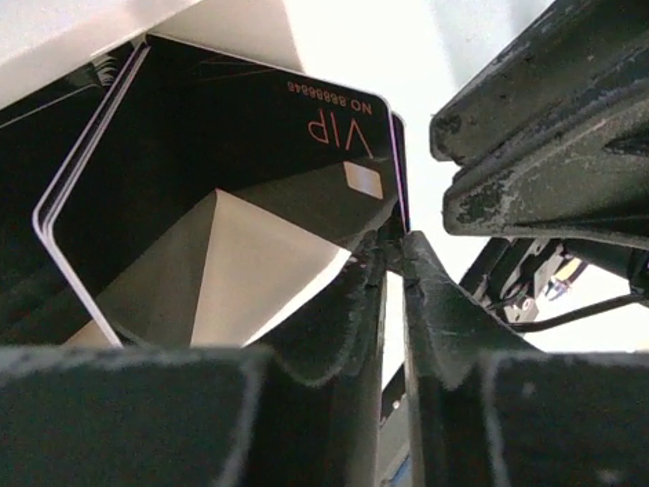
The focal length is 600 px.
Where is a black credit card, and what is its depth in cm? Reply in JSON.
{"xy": [212, 126], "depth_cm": 16.0}
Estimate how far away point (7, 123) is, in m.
0.149
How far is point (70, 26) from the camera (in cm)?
9.5
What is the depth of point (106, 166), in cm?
13.4
